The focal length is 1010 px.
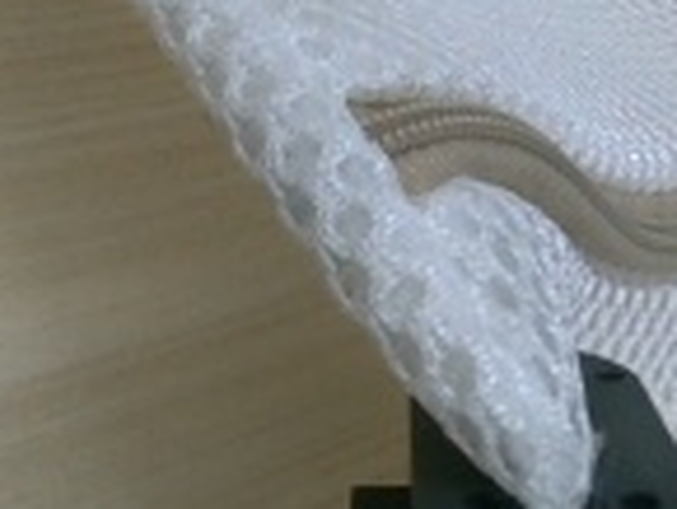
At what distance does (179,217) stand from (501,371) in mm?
71

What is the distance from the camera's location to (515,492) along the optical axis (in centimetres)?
8.1

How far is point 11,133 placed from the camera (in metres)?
0.138

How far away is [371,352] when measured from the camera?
0.143 meters

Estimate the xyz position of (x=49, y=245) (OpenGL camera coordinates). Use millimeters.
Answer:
(-37, 1, -134)

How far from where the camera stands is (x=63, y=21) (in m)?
0.150

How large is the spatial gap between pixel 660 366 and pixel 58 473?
0.295 ft

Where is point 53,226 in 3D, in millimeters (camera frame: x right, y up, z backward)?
(-36, 3, -135)

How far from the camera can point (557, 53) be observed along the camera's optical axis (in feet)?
0.581

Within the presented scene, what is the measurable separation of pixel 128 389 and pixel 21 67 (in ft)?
0.154

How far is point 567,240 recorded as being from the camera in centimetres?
14.8

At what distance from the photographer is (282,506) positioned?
13.2cm

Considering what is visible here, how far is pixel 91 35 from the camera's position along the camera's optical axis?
0.151 metres

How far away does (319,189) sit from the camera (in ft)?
0.305

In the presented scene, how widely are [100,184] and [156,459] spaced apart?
3.9 centimetres

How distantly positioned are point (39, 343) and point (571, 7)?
0.372 feet

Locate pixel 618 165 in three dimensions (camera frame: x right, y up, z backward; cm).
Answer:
(4.6, 1.4, -16.4)

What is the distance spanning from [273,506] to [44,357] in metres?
0.034
